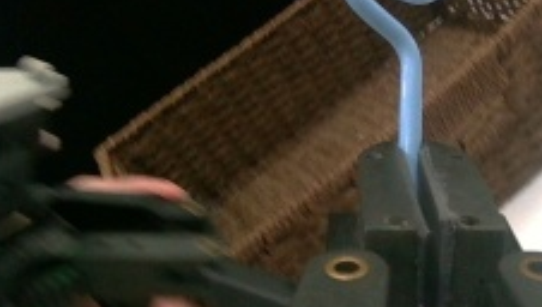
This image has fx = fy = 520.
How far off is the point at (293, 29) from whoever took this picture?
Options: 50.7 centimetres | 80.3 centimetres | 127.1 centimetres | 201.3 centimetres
50.7 centimetres
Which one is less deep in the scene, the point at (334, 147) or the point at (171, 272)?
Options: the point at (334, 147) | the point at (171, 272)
the point at (171, 272)
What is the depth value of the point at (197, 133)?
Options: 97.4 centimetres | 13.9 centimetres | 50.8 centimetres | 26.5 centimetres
50.8 centimetres
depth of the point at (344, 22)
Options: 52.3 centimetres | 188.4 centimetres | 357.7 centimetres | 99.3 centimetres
52.3 centimetres
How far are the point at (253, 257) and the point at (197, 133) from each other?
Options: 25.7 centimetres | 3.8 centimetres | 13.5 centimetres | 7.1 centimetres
25.7 centimetres
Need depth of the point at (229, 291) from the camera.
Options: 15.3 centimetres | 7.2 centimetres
15.3 centimetres
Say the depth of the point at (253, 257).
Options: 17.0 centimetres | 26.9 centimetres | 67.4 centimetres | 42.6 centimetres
26.9 centimetres
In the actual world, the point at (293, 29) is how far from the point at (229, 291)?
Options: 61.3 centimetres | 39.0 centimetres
39.0 centimetres
